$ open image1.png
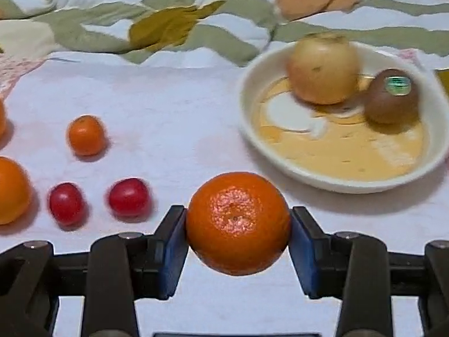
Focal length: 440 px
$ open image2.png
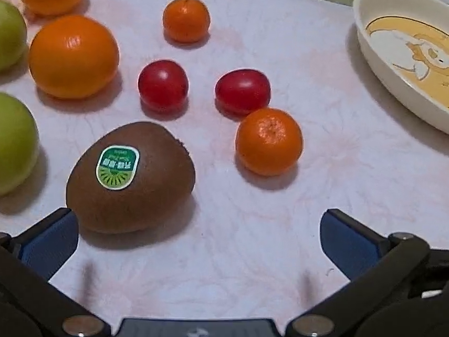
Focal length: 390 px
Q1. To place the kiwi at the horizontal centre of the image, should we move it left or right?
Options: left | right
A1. right

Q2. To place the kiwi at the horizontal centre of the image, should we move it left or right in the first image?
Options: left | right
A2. left

